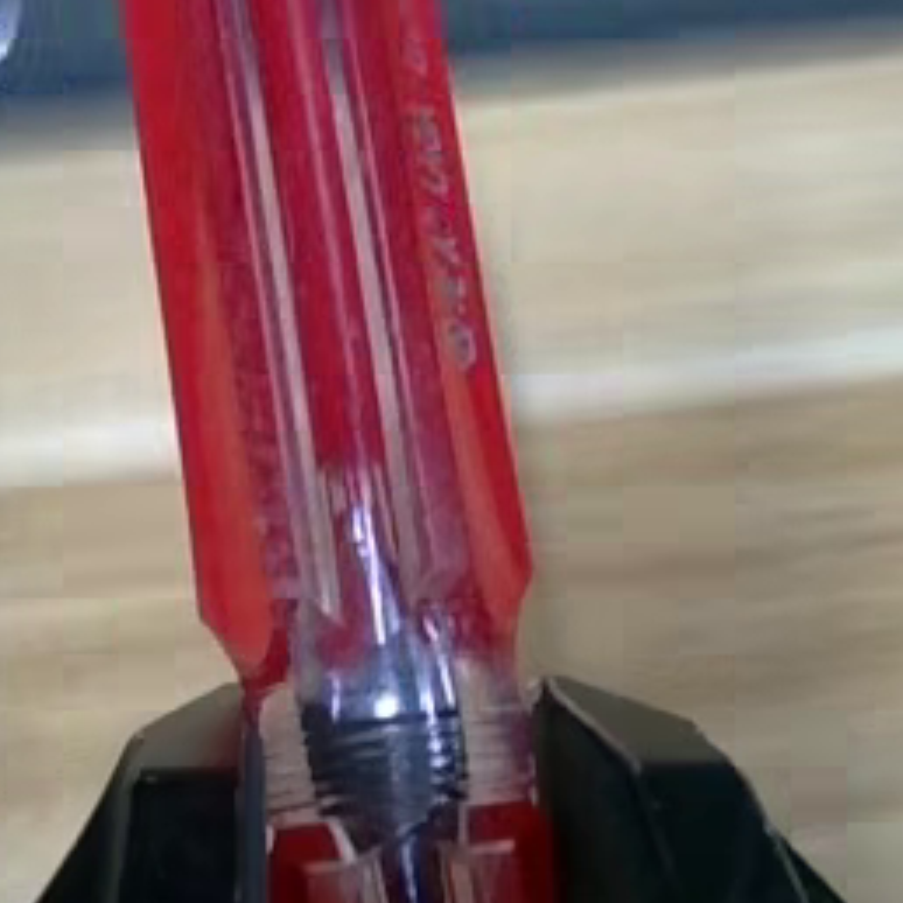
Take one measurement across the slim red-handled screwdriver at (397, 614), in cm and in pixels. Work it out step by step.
True size ≈ 2.3 cm
Edge pixels: (220, 638), (519, 599)
Size in pixels = √((519 - 220)² + (638 - 599)²) = 302 px
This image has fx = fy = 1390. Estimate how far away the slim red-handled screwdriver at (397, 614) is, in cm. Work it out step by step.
Distance = focal length · true size / size in pixels = 1390 · 2.3 / 302 = 10.6 cm
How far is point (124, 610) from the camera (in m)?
0.17
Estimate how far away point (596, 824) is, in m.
0.09
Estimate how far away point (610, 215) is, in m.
0.20
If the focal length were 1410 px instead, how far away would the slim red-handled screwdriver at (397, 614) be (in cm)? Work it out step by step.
Distance = focal length · true size / size in pixels = 1410 · 2.3 / 302 = 10.7 cm
